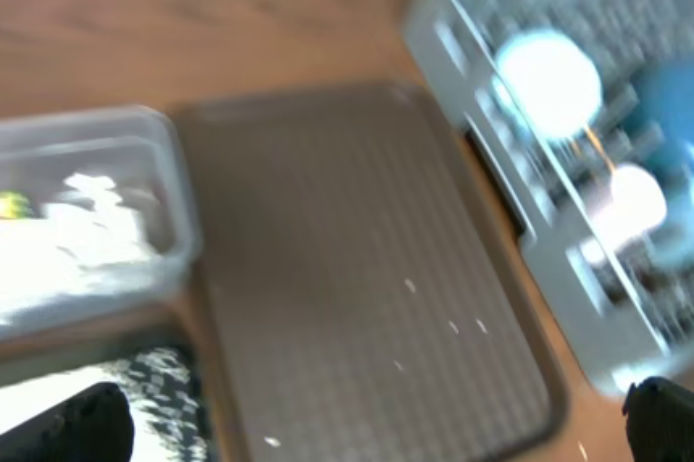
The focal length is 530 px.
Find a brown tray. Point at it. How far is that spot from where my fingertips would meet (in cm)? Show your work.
Where the fingertips would meet: at (370, 407), depth ≈ 9.5 cm
Brown tray: at (391, 365), depth ≈ 46.2 cm
Ahead = object depth - fingertip depth = 46.2 - 9.5 = 36.7 cm
Right of the fingertips ≈ 1.5 cm
Down from the fingertips ≈ 9.3 cm
Total distance = √(ahead² + right² + down²) = √(36.7² + 1.5² + 9.3²) = 37.9 cm
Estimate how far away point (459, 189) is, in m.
0.57
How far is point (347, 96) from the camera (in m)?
0.58
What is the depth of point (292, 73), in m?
0.58
